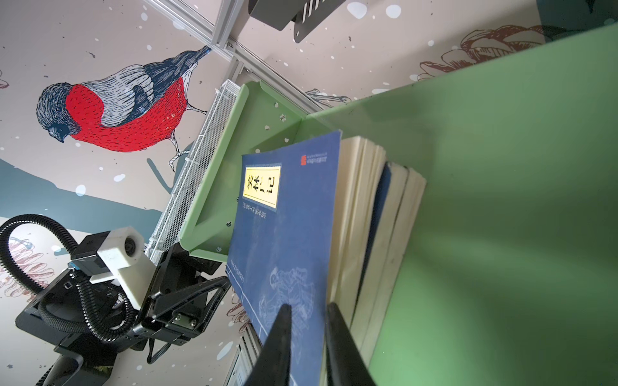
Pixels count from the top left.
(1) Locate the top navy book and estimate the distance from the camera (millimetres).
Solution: 290,217, 141 millimetres
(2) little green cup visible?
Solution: no
